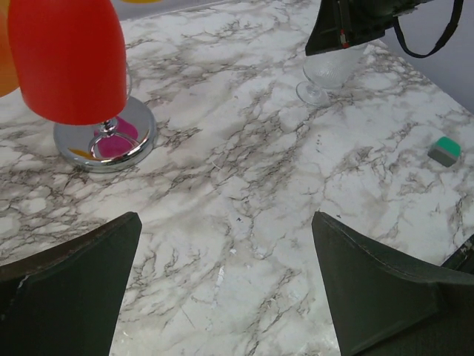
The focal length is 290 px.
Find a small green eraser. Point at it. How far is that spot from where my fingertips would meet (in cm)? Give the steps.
Where the fingertips would meet: at (226, 218), depth ≈ 14.9 cm
Small green eraser: at (445, 150), depth ≈ 52.2 cm
Forward = object depth - fingertip depth = 52.2 - 14.9 = 37.3 cm
Right of the fingertips ≈ 38.1 cm
Down from the fingertips ≈ -7.5 cm
Straight-line distance = √(forward² + right² + down²) = √(37.3² + 38.1² + (-7.5)²) = 53.8 cm
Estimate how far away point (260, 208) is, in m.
0.424
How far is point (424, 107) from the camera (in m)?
0.614
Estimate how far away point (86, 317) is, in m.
0.097
